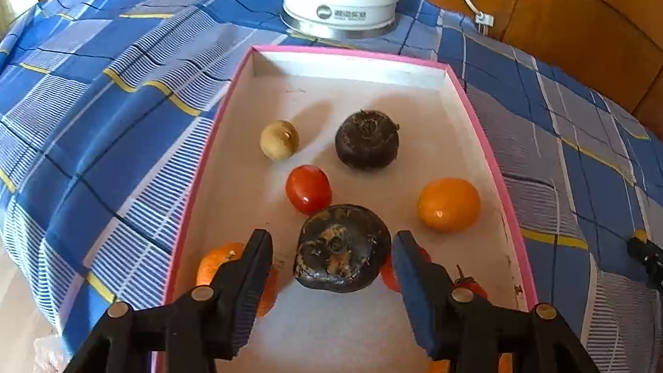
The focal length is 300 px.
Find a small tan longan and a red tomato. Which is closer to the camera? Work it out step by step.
Small tan longan: pixel (279, 139), depth ≈ 18.7 cm
Red tomato: pixel (308, 189), depth ≈ 16.5 cm
Compare the depths: 16.5 < 18.7
Answer: red tomato
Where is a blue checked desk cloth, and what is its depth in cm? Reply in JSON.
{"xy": [91, 122], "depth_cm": 20.6}
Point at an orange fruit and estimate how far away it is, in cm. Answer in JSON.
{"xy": [449, 211], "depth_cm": 15.9}
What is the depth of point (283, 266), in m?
0.156
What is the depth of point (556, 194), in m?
0.196
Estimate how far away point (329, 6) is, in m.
0.302
